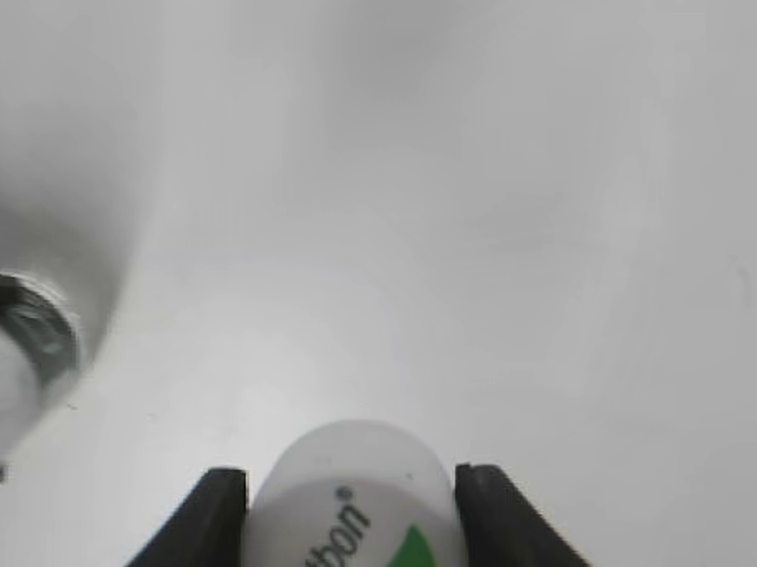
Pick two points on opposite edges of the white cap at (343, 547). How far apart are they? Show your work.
True size ≈ 2.8 cm
Edges: (243, 547), (464, 547)
Size in pixels = 464 - 243 = 221 px
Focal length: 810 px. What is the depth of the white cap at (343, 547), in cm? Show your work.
Distance from the camera = focal length · true size / size in pixels = 810 · 2.8 / 221 = 10.3 cm
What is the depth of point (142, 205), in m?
0.29
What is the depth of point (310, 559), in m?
0.10
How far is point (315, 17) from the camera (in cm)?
28.4
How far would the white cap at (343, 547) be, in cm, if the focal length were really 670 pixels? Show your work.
Distance from the camera = focal length · true size / size in pixels = 670 · 2.8 / 221 = 8.5 cm
